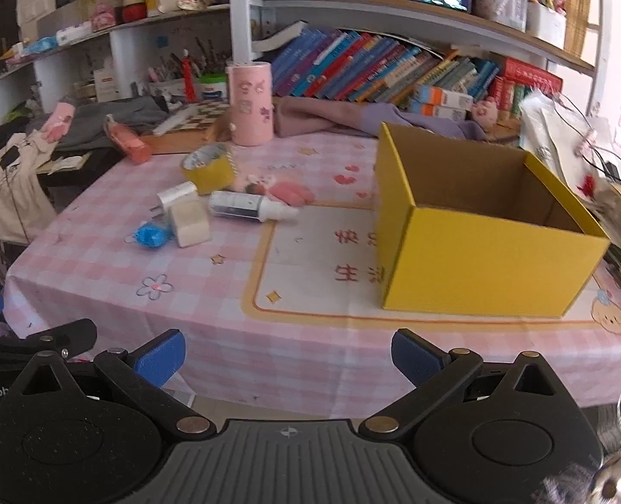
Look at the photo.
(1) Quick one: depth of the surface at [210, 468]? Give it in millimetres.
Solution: 41
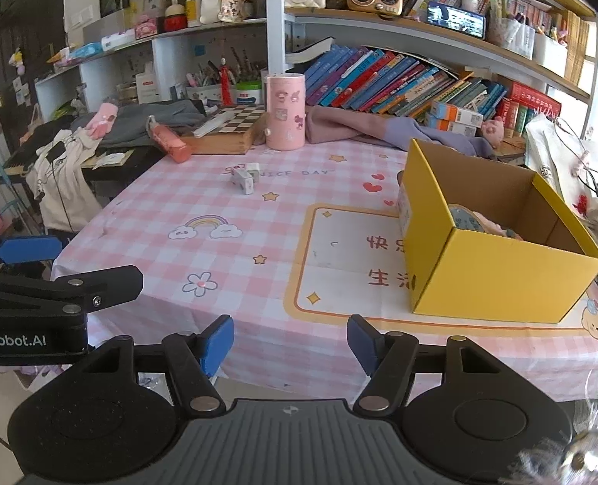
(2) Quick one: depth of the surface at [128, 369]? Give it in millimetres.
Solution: 61
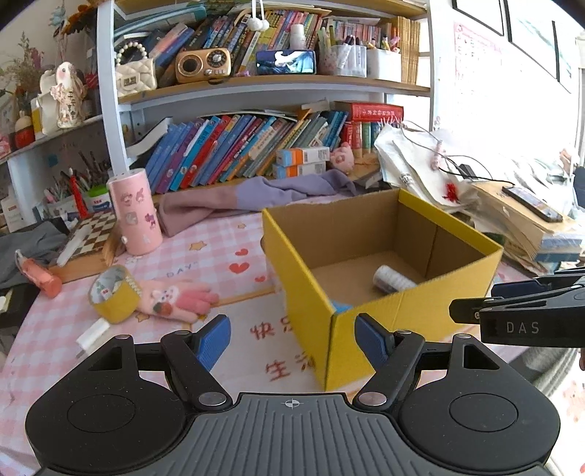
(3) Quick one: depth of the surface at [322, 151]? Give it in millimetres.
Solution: 737
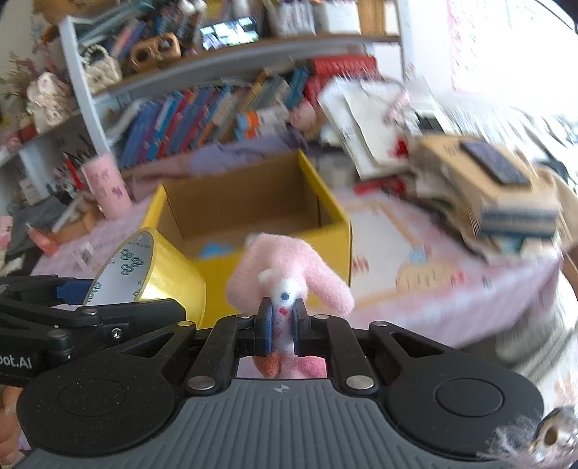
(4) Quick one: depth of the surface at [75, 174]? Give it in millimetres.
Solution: 680
